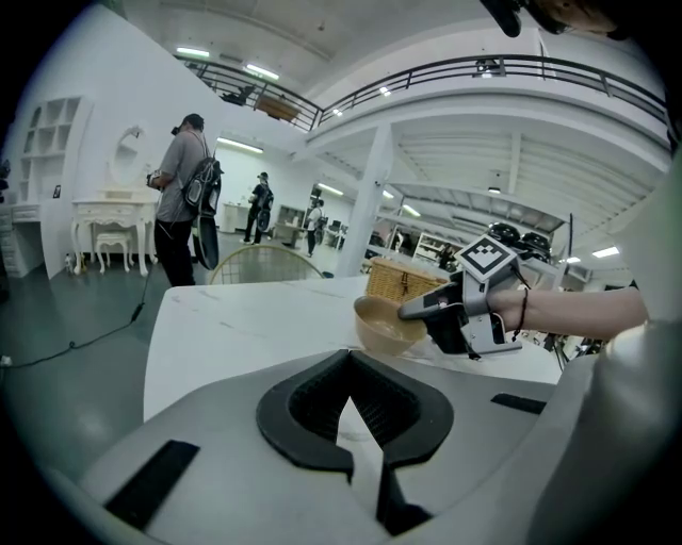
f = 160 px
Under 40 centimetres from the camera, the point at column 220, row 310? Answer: yes
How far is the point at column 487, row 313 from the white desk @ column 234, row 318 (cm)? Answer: 34.2
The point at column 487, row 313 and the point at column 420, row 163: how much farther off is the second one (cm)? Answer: 260.1
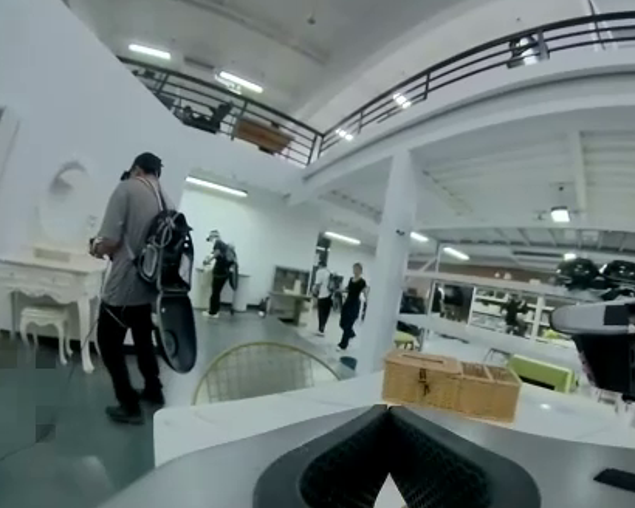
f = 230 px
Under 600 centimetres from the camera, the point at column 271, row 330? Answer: yes
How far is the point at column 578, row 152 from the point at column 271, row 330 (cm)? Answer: 435.3
